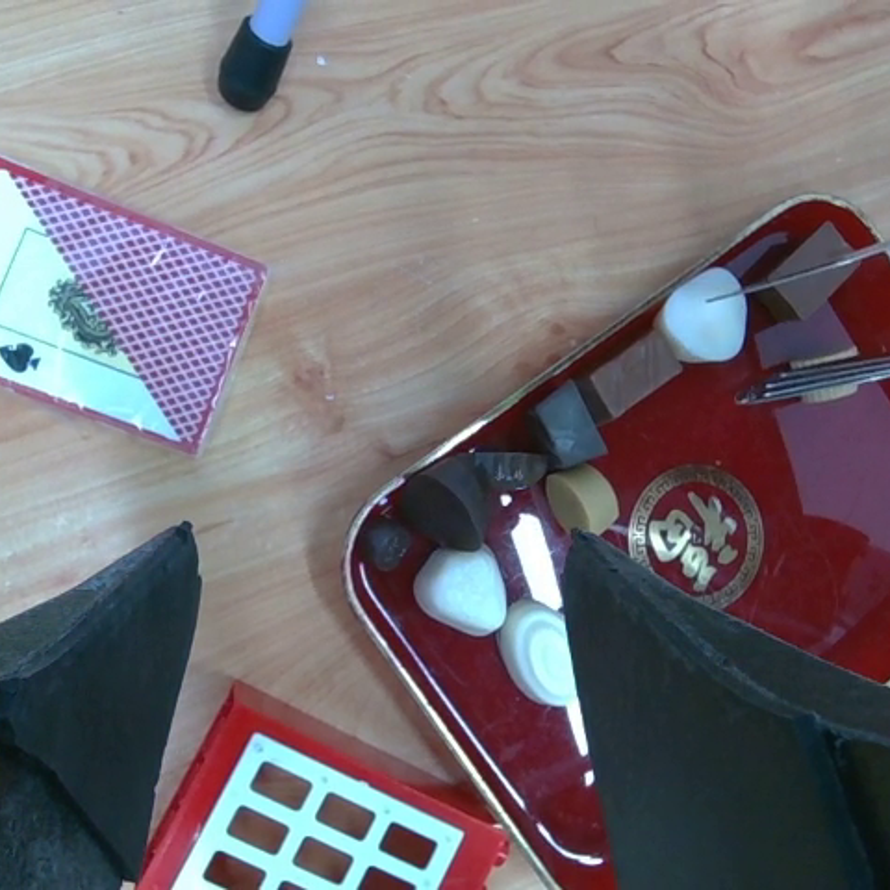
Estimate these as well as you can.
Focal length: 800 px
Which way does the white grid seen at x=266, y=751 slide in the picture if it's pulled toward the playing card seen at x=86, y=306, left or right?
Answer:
left
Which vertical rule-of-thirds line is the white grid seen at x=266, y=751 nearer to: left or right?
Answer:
left
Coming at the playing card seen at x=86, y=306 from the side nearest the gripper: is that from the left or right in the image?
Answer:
right
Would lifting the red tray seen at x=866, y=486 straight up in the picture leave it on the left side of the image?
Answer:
no
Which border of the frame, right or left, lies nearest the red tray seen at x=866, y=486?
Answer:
right
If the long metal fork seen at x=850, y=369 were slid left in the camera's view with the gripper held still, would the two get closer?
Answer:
yes
